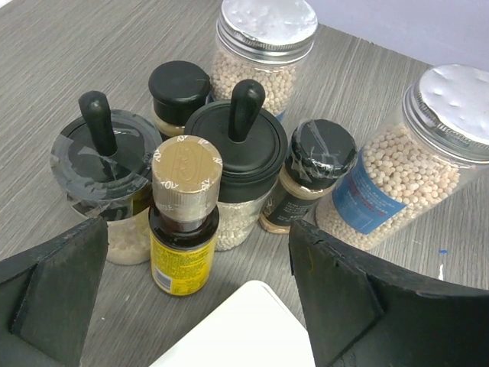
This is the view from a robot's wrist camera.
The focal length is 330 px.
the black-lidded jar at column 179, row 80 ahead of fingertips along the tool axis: 110 millimetres
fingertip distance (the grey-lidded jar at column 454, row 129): 129 millimetres
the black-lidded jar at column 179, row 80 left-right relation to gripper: left
